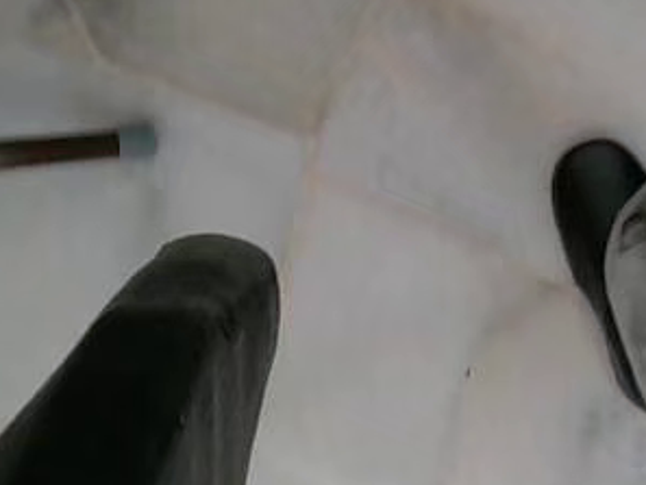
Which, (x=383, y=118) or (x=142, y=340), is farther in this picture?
(x=383, y=118)

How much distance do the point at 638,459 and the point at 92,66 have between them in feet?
1.57

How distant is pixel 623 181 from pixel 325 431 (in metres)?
0.28

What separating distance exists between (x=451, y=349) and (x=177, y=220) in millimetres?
216

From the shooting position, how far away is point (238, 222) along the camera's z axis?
2.116 feet

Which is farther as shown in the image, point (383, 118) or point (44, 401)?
point (383, 118)

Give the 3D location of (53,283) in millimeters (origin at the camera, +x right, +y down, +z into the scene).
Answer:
(-195, 30, 679)

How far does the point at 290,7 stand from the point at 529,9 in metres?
0.17

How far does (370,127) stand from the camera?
61.7cm

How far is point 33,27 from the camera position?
2.153ft

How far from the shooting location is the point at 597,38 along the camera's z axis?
57.9 cm

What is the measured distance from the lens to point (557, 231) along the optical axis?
1.969 feet

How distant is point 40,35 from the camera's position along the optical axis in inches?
25.83

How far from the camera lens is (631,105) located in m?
0.58

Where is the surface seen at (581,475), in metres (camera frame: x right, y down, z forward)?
(0.185, 0.167, 0.619)

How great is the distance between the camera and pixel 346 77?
2.019 feet

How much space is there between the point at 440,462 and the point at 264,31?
331 mm

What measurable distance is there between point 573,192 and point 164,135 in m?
0.29

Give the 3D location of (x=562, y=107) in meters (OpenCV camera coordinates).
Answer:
(0.164, -0.092, 0.589)

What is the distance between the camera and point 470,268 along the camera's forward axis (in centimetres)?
61.6
